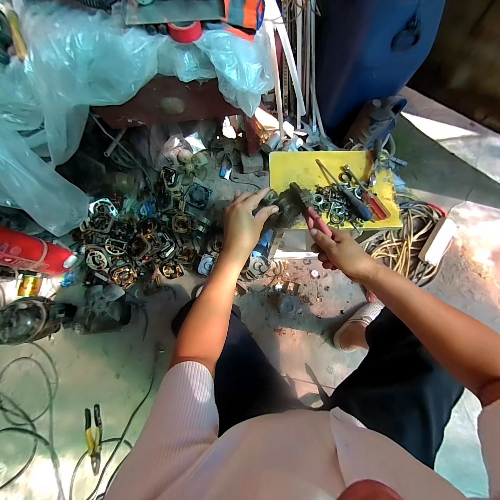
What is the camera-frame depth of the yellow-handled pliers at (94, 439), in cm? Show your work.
Opposite edges: (95, 404), (94, 476)
True size across the line of sight ~ 25.5 cm
Apparent size = sqrt((95 - 94)**2 + (476 - 404)**2) = 72 px
Focal length ~ 210 px
Depth = focal length * true size / apparent size = 210 * 25.5 / 72 = 74.4 cm
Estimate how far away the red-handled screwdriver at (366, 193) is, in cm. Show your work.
Opposite edges: (345, 165), (385, 219)
True size across the line of sight ~ 17.7 cm
Apparent size = sqrt((385 - 345)**2 + (219 - 165)**2) = 67 px
Depth = focal length * true size / apparent size = 210 * 17.7 / 67 = 55.5 cm
